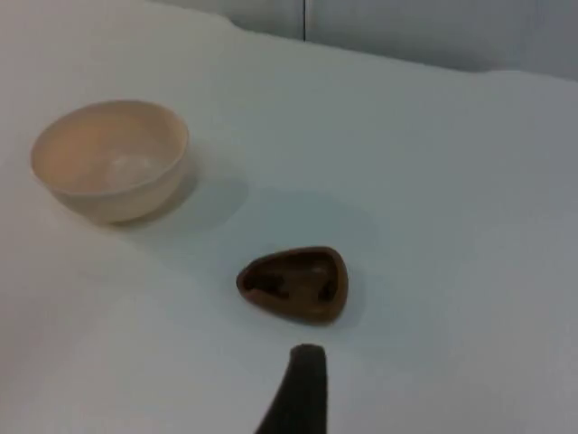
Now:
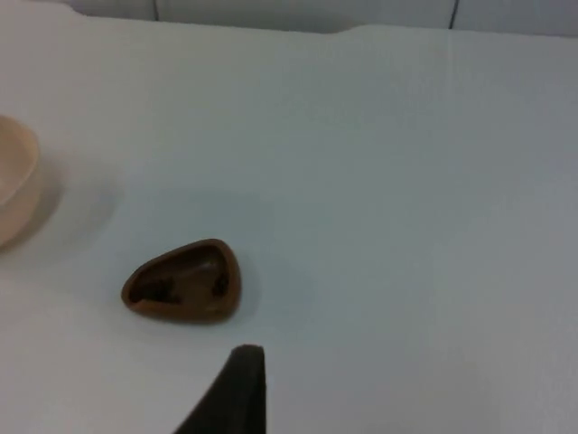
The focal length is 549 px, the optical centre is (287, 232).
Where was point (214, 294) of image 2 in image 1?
[320, 298]
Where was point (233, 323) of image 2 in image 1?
[335, 327]
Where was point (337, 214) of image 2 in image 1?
[452, 245]
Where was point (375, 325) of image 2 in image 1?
[475, 360]
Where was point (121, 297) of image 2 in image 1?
[236, 283]
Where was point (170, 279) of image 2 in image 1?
[282, 276]
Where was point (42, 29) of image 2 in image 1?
[203, 34]
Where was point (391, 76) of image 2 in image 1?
[529, 118]
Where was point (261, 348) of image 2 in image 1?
on the gripper
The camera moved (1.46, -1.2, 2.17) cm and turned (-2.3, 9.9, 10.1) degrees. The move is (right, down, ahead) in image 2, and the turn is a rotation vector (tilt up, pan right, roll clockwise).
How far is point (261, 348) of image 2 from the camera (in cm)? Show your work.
Match in image 1: it moves with the camera, so can't triangulate
Depth by eye ≈ 11.1 cm
